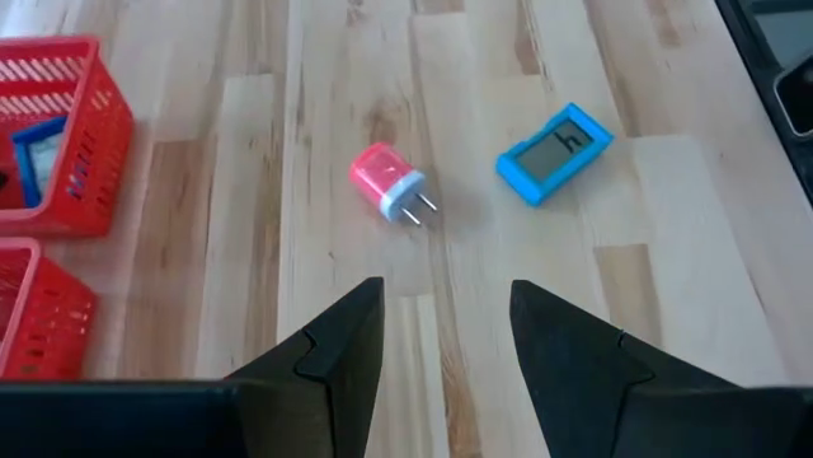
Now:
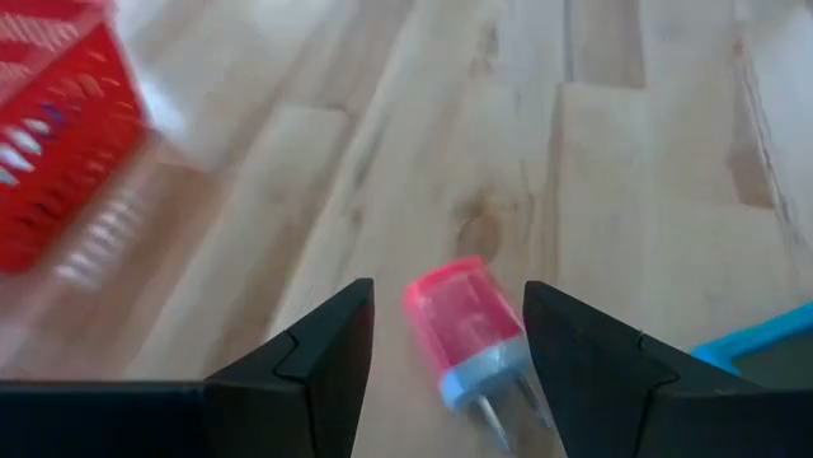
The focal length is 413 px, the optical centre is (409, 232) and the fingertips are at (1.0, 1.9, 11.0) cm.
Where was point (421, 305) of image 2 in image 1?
[359, 174]
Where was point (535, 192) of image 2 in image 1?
[408, 98]
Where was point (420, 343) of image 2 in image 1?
[364, 193]
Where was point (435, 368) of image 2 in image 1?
[375, 200]
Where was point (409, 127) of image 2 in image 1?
[320, 74]
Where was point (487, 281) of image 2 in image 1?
[390, 152]
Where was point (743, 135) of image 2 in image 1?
[522, 31]
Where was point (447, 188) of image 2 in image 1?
[356, 109]
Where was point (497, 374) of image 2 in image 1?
[404, 191]
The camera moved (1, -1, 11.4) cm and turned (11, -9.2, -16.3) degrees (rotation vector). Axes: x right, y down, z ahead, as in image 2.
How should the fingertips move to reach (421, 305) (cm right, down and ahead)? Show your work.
Same point in image 1: (359, 174)
Lens distortion: small
Corrected for the turn = (359, 174) rotated by (-11, 9.2, 16.3) degrees = (432, 251)
Disparity in y = 251 − 305 = -54 px
Pixels from centre = 251 − 232 = 19 px
Depth = (focal length × move down − pixels from centre × move ahead) / disparity = (413 × (-1) − 19 × 11.4) / (-54) = (-413 − 216.6) / (-54) = -629.6 / (-54) = 11.7 cm
Right of the camera = (x − centre x) × depth / focal length = (421 − 409) × 11.7 / 413 = 0.3 cm
Down from the camera = (y − centre y) × depth / focal length = (305 − 232) × 11.7 / 413 = 2.1 cm
Offset = (right, down, depth) − fingertips = (0.3, 2.1, 11.7) − (1.0, 1.9, 11.0) = (-0.7, 0.2, 0.7) cm
If I closed now, would that point be between the fingertips? maybe
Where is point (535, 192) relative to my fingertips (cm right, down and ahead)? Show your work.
Same point in image 1: (408, 98)
Lens distortion: small
Corrected for the turn = (408, 98) rotated by (-11, 9.2, 16.3) degrees = (499, 193)
Disparity in x = 499 − 535 = -36 px
Pixels from centre = 499 − 409 = 90 px
Depth = (focal length × move right − pixels from centre × move ahead) / disparity = (413 × 1 − 90 × 11.4) / (-36) = (413 − 1026) / (-36) = -613 / (-36) = 17.0 cm
Right of the camera = (x − centre x) × depth / focal length = (535 − 409) × 17.0 / 413 = 5.2 cm
Down from the camera = (y − centre y) × depth / focal length = (192 − 232) × 17.0 / 413 = -1.6 cm
Offset = (right, down, depth) − fingertips = (5.2, -1.6, 17.0) − (1.0, 1.9, 11.0) = (4.2, -3.5, 6.0) cm
If I closed now, would that point be between the fingertips? no
